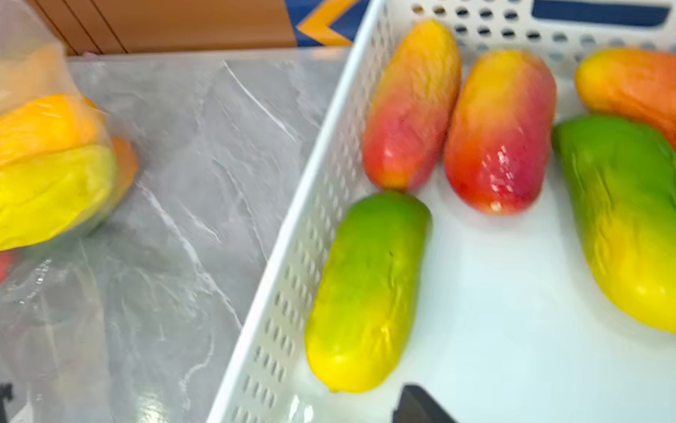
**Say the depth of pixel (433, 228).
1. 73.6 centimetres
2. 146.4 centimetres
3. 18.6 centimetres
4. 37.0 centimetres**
4. 37.0 centimetres

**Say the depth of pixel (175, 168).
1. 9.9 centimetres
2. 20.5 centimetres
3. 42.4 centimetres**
3. 42.4 centimetres

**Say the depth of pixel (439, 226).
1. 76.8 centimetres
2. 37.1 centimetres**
2. 37.1 centimetres

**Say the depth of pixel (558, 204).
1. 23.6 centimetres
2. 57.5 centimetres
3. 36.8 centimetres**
3. 36.8 centimetres

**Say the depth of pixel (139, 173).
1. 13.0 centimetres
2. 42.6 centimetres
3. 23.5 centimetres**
2. 42.6 centimetres

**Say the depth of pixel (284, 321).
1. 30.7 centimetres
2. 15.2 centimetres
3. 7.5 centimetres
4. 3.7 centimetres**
1. 30.7 centimetres

